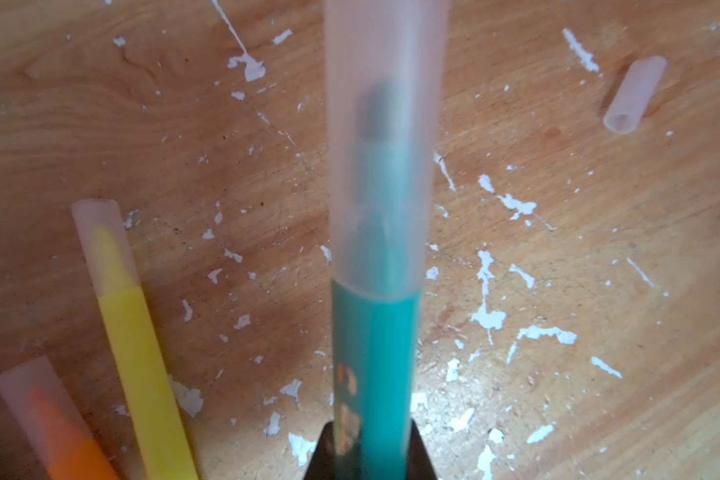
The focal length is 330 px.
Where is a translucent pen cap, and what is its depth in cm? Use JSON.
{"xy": [97, 215], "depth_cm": 12.9}
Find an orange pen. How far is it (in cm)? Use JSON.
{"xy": [39, 401], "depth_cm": 12.2}
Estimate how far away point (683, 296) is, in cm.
17.5
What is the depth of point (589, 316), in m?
0.166
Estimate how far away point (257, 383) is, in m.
0.142
